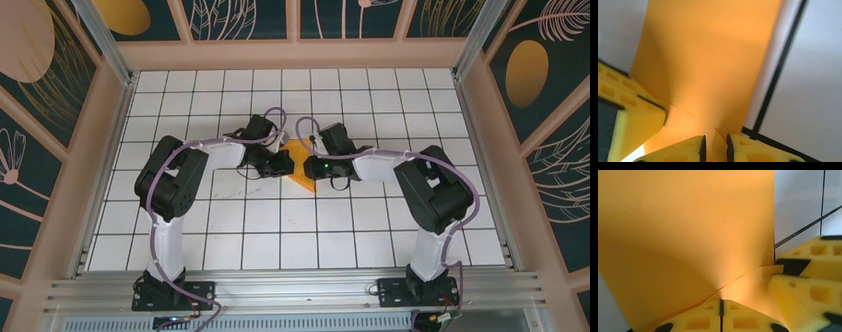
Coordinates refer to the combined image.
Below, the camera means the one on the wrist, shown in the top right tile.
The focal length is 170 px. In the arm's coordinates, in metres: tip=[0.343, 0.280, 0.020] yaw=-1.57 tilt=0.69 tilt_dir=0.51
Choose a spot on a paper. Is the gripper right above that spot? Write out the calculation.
Paper: pixel (709, 44)
Spot straight below the gripper: (721, 140)
Offset right in the image ~ -0.005 m
Offset up in the image ~ 0.061 m
Image right, in the arm's axes = (cos(yaw), sin(yaw)) = (cos(-1.57), sin(-1.57)) = (0.001, -1.000)
Image up, in the arm's axes = (-sin(yaw), cos(yaw)) = (1.000, 0.001)
Move = offset right * image right + offset up * image up = -0.005 * (0.001, -1.000) + 0.061 * (1.000, 0.001) = (0.061, 0.005) m
Target = tip + move = (0.343, 0.280) + (0.061, 0.005) = (0.404, 0.285) m
Length of the move = sqrt(0.061**2 + 0.005**2) = 0.061 m
Lined up (within 0.02 m)? 0.061 >= 0.02, so no
